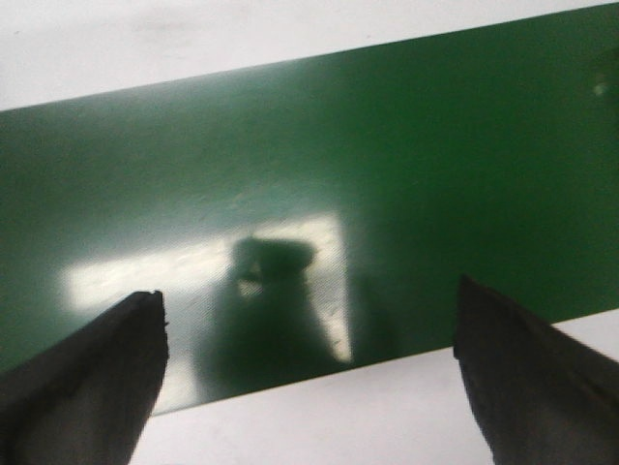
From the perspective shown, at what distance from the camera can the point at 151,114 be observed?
0.759 ft

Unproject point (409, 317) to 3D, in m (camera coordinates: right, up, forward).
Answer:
(0.048, -0.051, 0.228)

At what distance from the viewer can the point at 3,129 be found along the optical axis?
0.23 metres

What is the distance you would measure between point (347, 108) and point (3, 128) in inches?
6.50

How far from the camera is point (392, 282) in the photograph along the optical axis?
229mm

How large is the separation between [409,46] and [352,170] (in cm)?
7.1

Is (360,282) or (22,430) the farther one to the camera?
(360,282)

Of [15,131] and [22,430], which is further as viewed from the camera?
[15,131]

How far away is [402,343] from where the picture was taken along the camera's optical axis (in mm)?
227

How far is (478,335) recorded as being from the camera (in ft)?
0.34

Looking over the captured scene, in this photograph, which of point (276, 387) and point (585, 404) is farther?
point (276, 387)

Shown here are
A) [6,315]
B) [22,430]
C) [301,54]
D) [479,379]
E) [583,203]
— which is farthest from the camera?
[301,54]

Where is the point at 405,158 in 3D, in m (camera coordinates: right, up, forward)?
(0.047, 0.026, 0.236)

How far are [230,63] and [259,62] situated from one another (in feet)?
0.06

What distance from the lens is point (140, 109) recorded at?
0.759 feet

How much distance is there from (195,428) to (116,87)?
0.21 meters

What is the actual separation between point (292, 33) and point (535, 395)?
268mm

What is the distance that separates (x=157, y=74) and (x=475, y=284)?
25.1 cm

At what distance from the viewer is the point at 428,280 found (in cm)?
23.0

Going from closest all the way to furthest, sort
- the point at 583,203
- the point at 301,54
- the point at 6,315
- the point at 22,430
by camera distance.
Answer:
the point at 22,430 < the point at 6,315 < the point at 583,203 < the point at 301,54

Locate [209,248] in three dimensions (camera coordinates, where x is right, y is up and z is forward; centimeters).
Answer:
(-4.8, -1.8, 22.7)

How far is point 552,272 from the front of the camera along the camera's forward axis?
0.772ft

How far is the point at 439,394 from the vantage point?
27.7 centimetres
